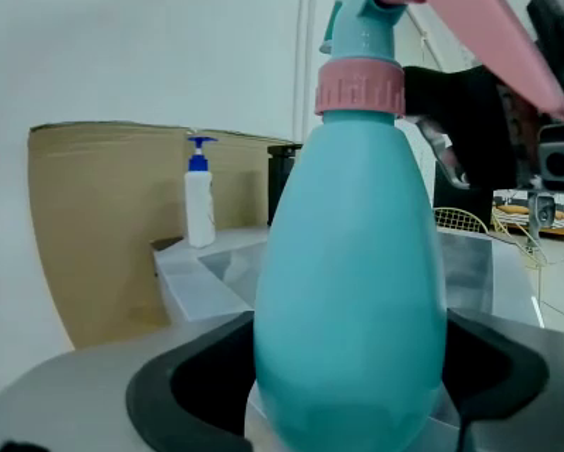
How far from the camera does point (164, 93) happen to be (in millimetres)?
372

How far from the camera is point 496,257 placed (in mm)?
220

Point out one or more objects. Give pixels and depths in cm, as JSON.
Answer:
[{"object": "spray bottle", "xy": [349, 314], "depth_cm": 6.1}]

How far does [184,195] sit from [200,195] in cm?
10.5

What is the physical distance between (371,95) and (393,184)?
3.4 centimetres

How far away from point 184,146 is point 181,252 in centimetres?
20.3

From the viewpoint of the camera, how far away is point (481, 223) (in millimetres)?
887

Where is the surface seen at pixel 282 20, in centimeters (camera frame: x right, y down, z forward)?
(-4.3, -57.7, 46.8)

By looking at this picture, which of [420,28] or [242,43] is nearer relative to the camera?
[242,43]

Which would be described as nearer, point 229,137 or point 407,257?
point 407,257

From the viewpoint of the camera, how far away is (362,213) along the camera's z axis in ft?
0.200

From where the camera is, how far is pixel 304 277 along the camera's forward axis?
68mm

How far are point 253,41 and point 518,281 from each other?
71.1cm

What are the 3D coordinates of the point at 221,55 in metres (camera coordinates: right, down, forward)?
(-0.161, -0.372, 0.412)

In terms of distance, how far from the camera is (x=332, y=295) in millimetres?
63

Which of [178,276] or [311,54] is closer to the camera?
[178,276]

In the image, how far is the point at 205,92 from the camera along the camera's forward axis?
41.8 cm

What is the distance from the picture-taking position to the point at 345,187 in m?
0.064
